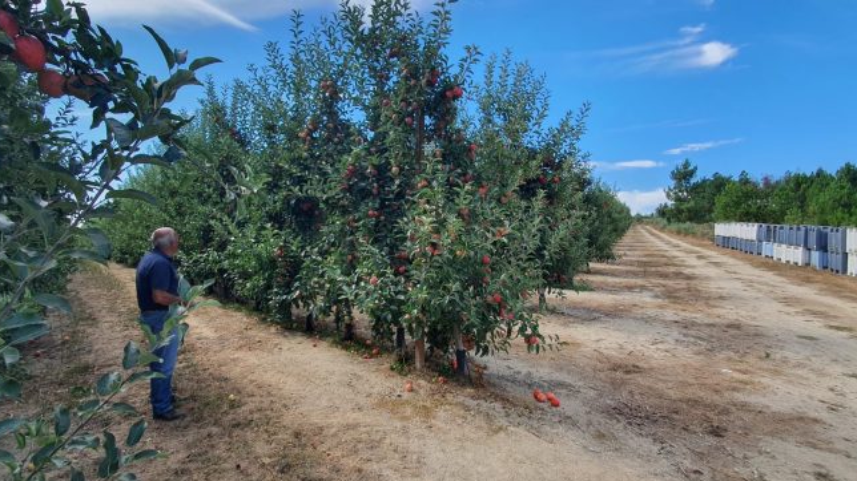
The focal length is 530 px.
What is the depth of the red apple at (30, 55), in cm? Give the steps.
Edges: (32, 35), (32, 70)
Real size ~ 8.7 cm
Size in pixels = 70 - 35 = 35 px
Depth = focal length * real size / size in pixels = 530 * 8.7 / 35 = 131.7 cm
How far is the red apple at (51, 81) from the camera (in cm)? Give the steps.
Edges: (52, 68), (52, 97)
Real size ~ 7.7 cm
Size in pixels = 97 - 68 = 29 px
Depth = focal length * real size / size in pixels = 530 * 7.7 / 29 = 140.7 cm
